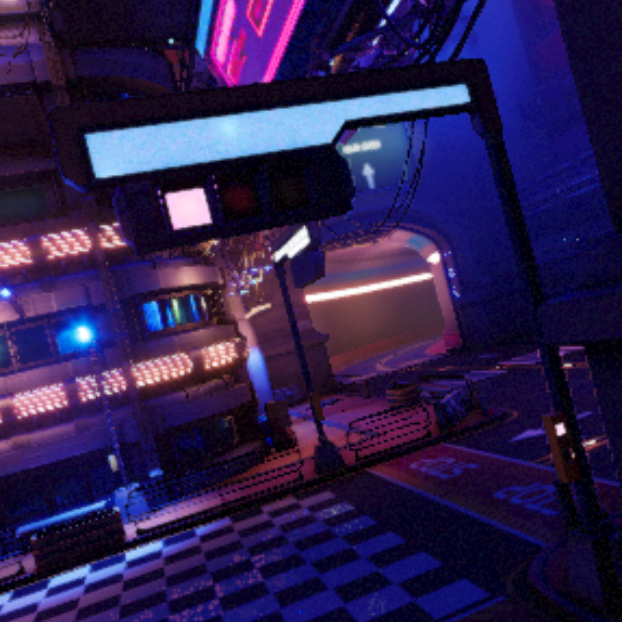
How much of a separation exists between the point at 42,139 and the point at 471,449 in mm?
16383

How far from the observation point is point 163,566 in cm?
1719

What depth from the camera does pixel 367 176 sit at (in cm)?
4924

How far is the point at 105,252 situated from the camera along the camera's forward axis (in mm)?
24391

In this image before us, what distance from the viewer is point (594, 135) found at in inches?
270

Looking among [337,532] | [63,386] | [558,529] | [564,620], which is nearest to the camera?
[564,620]

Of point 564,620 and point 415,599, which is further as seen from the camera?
point 415,599

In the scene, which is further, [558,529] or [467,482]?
[467,482]

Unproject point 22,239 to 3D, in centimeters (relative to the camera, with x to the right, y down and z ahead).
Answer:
(-913, -237, 2408)

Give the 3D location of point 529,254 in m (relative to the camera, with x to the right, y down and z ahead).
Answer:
(2.93, -0.75, 8.82)

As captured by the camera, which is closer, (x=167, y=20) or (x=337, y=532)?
(x=337, y=532)

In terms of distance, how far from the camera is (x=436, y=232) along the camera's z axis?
53754 millimetres

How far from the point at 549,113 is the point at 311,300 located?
35.0 meters

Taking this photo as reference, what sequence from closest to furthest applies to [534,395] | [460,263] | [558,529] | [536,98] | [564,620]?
[564,620] → [558,529] → [534,395] → [536,98] → [460,263]

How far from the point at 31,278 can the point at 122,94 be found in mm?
7507

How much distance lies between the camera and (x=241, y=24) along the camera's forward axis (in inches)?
776

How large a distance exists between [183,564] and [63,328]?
429 inches

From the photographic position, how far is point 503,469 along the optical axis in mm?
16822

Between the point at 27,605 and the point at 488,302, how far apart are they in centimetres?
3955

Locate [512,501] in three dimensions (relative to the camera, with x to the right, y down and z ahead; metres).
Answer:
(4.28, 3.98, 14.17)

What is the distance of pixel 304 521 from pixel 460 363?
30.3m

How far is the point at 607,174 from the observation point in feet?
22.4

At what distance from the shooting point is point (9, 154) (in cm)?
2396
